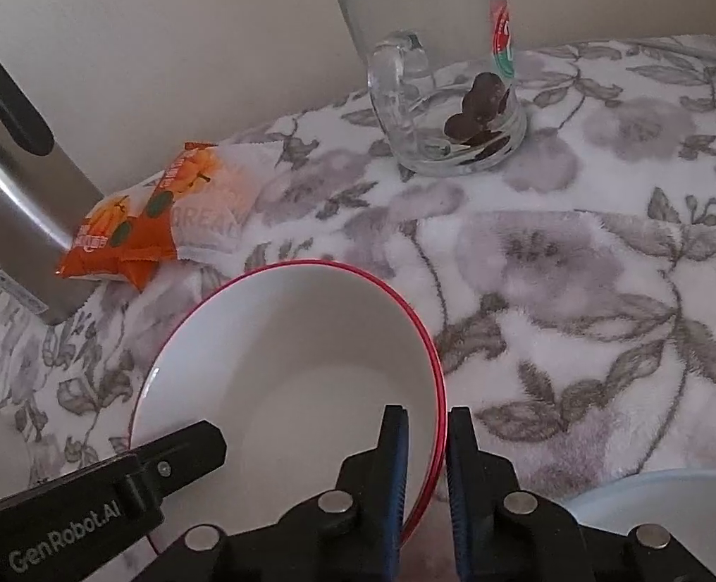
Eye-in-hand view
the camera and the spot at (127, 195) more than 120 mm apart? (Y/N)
Y
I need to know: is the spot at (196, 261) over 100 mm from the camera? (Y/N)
Y
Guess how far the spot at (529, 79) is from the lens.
The camera is 257 mm from the spot at (529, 79).
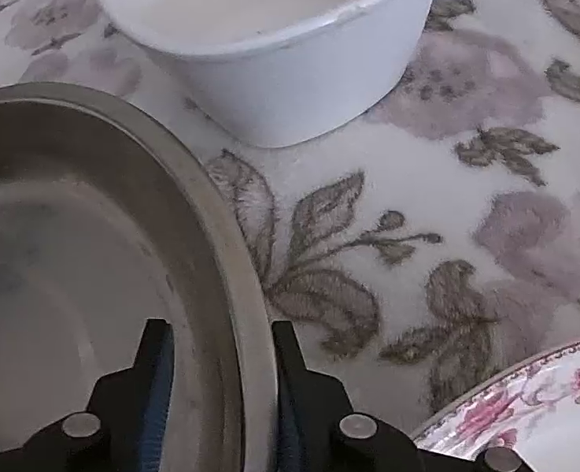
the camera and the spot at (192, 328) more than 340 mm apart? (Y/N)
N
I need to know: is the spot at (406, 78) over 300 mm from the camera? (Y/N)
N
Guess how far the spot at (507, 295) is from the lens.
The camera is 128 mm from the spot at (507, 295).
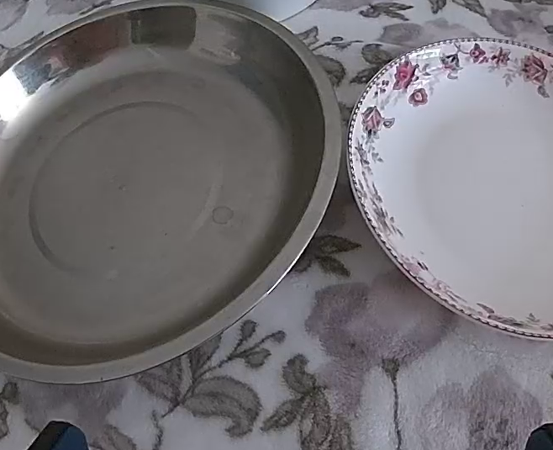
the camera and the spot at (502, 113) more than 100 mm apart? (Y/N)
Y
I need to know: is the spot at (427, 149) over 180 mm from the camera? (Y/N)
Y
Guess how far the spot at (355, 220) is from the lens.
The camera is 248 mm from the spot at (355, 220).
